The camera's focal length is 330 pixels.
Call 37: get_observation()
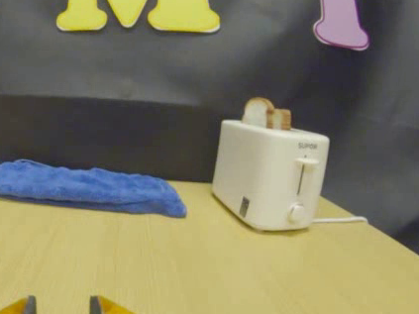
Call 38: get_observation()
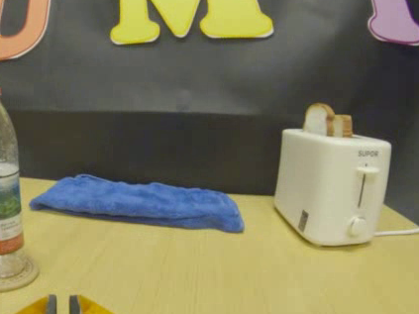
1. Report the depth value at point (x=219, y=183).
67.4 centimeters
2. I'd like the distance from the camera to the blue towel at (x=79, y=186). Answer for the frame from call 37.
48.7 centimeters
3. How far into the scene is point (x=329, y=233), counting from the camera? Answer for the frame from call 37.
50.3 centimeters
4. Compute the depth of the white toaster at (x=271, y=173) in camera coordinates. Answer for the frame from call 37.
46.0 centimeters
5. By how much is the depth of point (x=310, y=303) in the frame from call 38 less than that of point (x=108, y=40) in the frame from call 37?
32.9 centimeters
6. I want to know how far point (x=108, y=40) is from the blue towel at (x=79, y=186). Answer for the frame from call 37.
36.5 centimeters
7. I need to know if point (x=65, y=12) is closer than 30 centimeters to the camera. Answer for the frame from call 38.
no
